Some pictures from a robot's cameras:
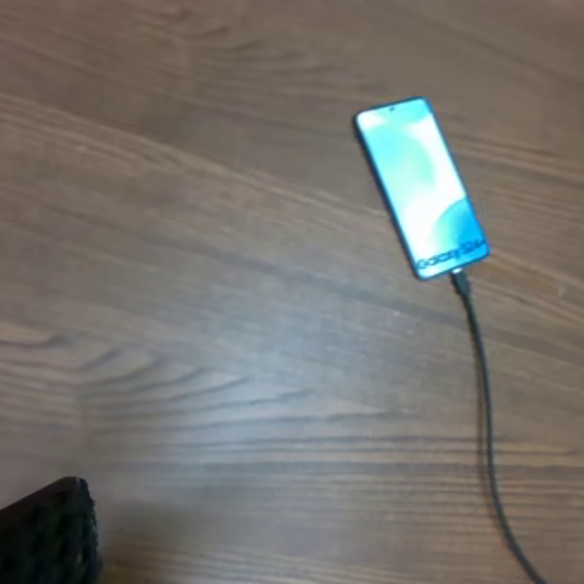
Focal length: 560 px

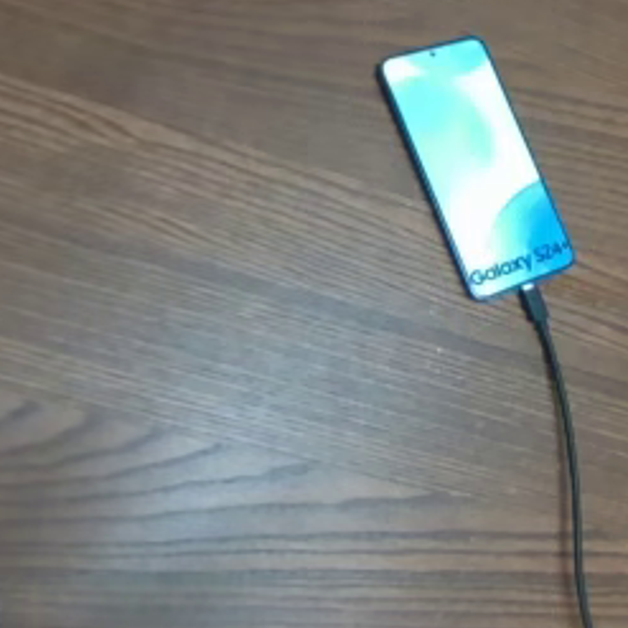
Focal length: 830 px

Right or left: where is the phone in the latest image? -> Right.
